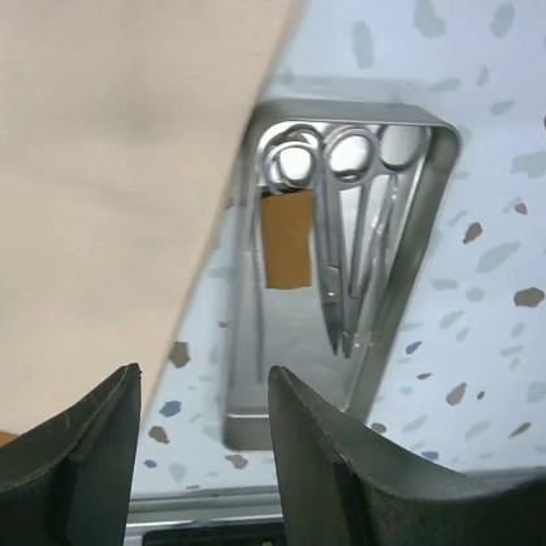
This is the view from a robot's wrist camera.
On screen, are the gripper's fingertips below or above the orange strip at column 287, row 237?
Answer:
Below
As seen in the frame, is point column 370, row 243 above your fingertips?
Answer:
Yes
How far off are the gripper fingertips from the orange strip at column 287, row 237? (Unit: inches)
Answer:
Approx. 5.0 in
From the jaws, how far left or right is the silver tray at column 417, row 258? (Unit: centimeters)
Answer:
10.5 cm to the right
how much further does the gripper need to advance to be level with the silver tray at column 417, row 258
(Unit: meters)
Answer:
Approx. 0.101 m
